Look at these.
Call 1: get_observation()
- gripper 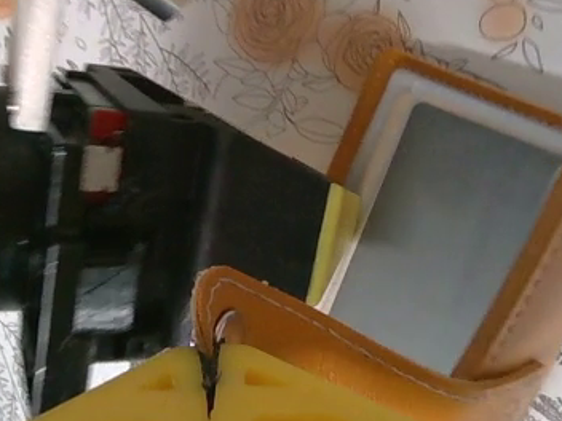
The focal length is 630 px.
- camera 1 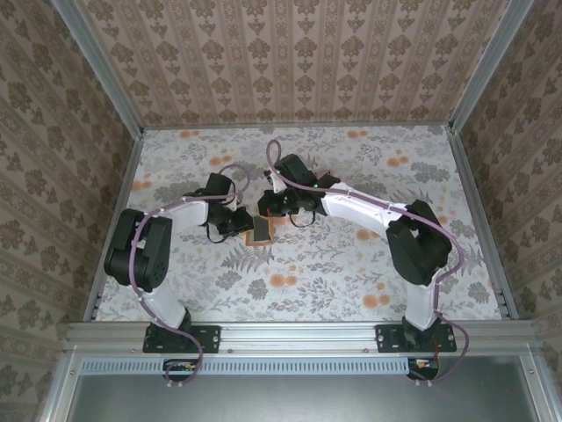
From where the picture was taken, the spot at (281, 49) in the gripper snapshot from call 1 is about 23 cm away.
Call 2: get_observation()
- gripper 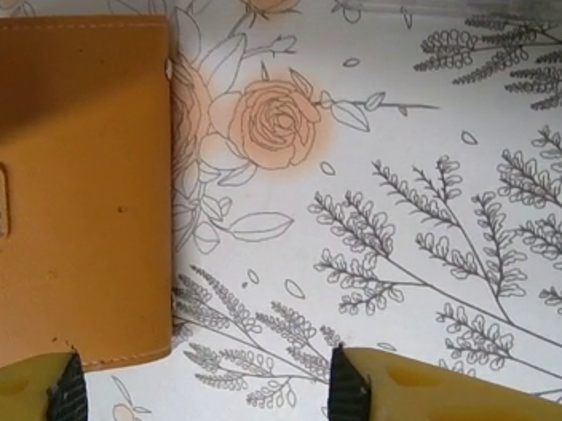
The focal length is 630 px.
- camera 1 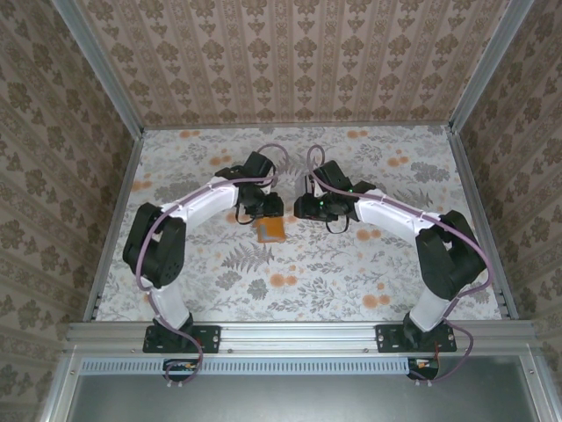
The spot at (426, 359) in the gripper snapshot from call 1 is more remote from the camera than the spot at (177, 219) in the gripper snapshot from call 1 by 4 cm.
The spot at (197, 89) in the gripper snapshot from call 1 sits 25 cm from the camera.
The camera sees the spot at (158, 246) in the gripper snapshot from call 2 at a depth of 19 cm.
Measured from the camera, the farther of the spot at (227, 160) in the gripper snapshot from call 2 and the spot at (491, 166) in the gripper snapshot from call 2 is the spot at (227, 160) in the gripper snapshot from call 2.
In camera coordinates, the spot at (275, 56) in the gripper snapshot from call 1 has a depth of 23 cm.
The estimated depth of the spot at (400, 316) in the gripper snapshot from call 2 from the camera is 18 cm.
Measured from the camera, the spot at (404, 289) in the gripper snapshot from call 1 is 18 cm away.
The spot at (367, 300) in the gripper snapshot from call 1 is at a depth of 19 cm.
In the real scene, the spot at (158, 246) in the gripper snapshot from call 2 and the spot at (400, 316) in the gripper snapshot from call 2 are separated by 7 cm, point to point.
